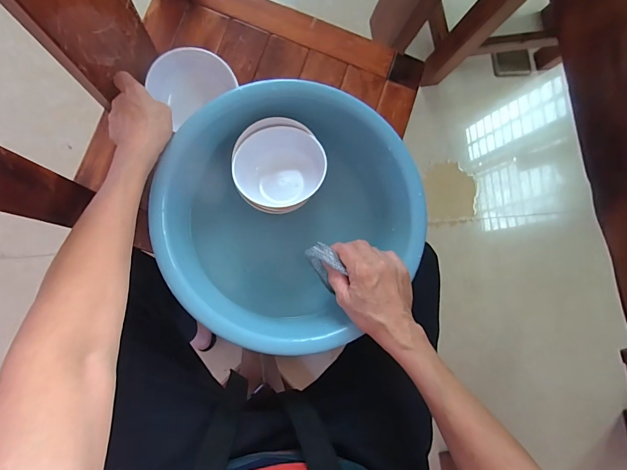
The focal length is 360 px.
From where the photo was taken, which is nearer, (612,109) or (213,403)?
(612,109)

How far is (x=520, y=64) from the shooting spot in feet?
3.506

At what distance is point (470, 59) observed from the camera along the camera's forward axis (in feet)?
3.767

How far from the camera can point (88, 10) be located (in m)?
0.337

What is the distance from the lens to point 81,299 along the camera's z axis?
0.243 m

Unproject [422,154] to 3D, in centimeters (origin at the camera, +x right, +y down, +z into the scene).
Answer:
(31.7, -23.8, 107.5)

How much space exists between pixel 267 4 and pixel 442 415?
61.4 centimetres

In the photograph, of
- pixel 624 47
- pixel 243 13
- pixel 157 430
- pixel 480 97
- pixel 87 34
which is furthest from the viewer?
pixel 480 97

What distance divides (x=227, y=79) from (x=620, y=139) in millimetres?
423

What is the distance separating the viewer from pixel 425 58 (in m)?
1.047

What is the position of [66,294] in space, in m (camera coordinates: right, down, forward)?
(-0.173, 0.041, 0.238)

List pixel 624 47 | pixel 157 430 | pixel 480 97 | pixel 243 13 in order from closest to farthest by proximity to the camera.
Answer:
1. pixel 624 47
2. pixel 157 430
3. pixel 243 13
4. pixel 480 97

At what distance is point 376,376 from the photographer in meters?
0.480

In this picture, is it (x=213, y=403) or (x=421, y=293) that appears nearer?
(x=213, y=403)

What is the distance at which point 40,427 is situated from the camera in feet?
0.588

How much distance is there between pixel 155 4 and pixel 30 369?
54.6 cm

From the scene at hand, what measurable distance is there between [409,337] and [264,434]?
0.199 metres

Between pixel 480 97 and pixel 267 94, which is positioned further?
pixel 480 97

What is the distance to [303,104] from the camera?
0.450m

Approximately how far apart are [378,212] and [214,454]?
34.6 cm

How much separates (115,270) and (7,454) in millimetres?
139

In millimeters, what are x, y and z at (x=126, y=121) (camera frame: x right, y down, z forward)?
(-203, -123, 372)

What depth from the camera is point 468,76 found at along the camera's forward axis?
46.29 inches
